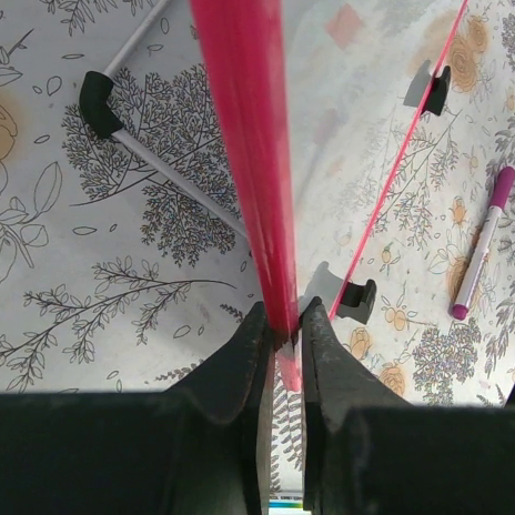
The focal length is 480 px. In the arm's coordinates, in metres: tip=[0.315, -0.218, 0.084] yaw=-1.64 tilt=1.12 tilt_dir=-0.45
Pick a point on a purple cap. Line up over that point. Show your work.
Purple cap: pixel (506, 175)
Spot straight below the gripper: (179, 312)
Offset right in the picture ~ 0.276 m
Offset up in the picture ~ 0.110 m
Picture right, in the arm's axes = (cos(yaw), sin(yaw)) = (cos(-1.64), sin(-1.64)) = (-0.069, -0.998)
Picture up, in the arm's axes = (-sin(yaw), cos(yaw)) = (0.998, -0.069)
Move = offset right * picture right + offset up * picture up = 0.276 * (-0.069, -0.998) + 0.110 * (0.998, -0.069) = (0.091, -0.283) m
Target = tip + move = (0.315, -0.218) + (0.091, -0.283) = (0.406, -0.501) m
Length of the move = sqrt(0.091**2 + (-0.283)**2) = 0.297 m
Lined up to begin with (within 0.02 m)? 0.297 >= 0.02, so no
